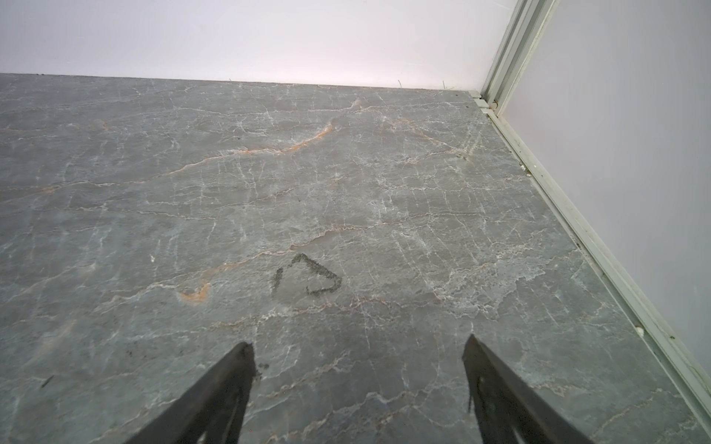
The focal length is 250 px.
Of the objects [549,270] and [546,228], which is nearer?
[549,270]

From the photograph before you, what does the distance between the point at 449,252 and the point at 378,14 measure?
12.80 inches

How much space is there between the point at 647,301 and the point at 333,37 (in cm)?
43.0

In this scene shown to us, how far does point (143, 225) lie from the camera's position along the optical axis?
0.200 metres

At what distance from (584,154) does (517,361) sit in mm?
240

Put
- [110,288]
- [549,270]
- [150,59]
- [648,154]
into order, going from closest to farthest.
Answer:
[110,288] < [549,270] < [648,154] < [150,59]

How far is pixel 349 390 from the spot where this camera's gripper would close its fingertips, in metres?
0.065

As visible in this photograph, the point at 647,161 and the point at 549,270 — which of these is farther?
the point at 647,161

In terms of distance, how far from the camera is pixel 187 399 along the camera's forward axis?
64mm

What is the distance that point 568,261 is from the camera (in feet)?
0.678

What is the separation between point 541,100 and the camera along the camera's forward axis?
1.107ft

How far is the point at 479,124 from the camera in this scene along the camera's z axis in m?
0.330

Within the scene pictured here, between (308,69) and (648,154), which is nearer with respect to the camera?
(648,154)

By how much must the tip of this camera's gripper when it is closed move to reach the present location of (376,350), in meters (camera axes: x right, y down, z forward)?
(0.011, 0.030, 0.061)

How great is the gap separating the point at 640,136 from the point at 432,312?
25.0 centimetres

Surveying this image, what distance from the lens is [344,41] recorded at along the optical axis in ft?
1.185

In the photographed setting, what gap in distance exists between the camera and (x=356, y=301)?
0.174 meters

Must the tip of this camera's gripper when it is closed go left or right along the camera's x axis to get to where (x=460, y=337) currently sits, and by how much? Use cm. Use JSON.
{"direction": "right", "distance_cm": 6.7}

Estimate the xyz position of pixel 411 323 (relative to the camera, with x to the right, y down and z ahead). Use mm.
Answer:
(35, 69, 167)

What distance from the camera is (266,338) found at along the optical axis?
0.155m

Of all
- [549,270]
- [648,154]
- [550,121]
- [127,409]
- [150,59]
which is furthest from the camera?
[150,59]

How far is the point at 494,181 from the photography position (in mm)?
262

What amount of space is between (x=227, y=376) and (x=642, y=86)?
371mm

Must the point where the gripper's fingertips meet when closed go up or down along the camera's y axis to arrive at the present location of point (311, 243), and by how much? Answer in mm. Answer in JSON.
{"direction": "up", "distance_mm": 28}

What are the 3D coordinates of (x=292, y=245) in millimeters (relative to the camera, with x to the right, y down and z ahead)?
(-53, 24, 197)

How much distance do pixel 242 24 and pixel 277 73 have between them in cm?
6.7

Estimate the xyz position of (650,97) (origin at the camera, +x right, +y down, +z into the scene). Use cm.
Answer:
(26.0, -9.8, 22.3)
